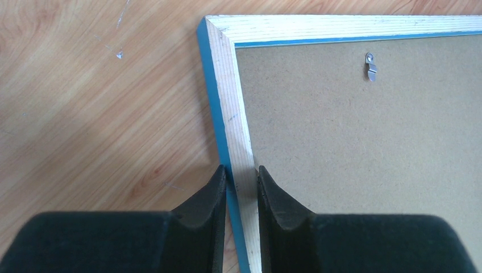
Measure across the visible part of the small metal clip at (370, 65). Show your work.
Actual span ≈ 2.2 cm
Edges: (368, 52), (373, 81)
Apparent span = √((373 - 368)² + (81 - 52)²) = 29 px
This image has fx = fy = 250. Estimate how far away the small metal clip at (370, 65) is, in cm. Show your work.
Depth = focal length × actual span / apparent span = 250 × 2.2 / 29 = 19.0 cm
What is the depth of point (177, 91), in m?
0.141
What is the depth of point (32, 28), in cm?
11.4
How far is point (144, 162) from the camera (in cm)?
13.5
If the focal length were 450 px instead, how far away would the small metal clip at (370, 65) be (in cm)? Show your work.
Depth = focal length × actual span / apparent span = 450 × 2.2 / 29 = 34.1 cm
